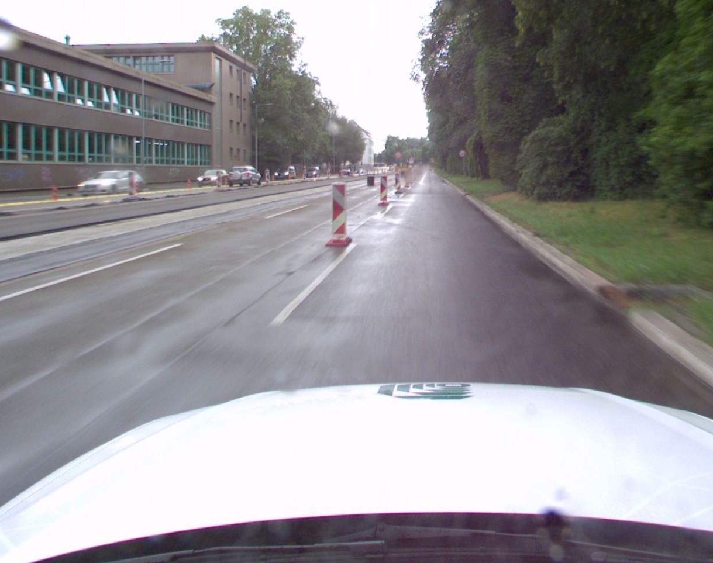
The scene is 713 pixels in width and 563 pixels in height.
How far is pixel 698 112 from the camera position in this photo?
923 centimetres

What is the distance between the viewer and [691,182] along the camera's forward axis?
33.9ft

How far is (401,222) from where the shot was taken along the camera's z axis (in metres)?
15.1

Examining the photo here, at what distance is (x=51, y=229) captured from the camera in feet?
46.4

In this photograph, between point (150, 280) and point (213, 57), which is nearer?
point (150, 280)

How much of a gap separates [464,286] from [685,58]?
22.0 ft

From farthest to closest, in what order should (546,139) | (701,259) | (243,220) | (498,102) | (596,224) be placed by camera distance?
(498,102)
(546,139)
(243,220)
(596,224)
(701,259)

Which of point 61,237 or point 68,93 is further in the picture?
point 68,93

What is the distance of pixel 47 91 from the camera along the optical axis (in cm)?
4045

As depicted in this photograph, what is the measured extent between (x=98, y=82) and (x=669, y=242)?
47.8 meters

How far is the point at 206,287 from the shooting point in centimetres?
730

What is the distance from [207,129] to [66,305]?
66.4m

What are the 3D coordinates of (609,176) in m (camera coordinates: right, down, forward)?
(8.28, -3.31, 17.41)

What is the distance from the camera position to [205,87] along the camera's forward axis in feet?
222

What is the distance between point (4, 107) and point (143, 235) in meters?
30.7

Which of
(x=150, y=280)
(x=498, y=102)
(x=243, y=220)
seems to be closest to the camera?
(x=150, y=280)

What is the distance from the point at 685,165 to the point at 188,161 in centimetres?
5995

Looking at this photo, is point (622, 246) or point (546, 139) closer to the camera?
point (622, 246)

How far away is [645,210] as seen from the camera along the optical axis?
1221 centimetres

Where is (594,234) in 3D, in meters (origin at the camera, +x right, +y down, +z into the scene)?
(4.38, -0.84, 10.01)

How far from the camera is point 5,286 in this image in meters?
7.33

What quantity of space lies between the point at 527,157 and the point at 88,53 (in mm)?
38401

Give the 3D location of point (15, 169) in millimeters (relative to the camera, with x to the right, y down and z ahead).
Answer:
(-21491, -7309, 38047)
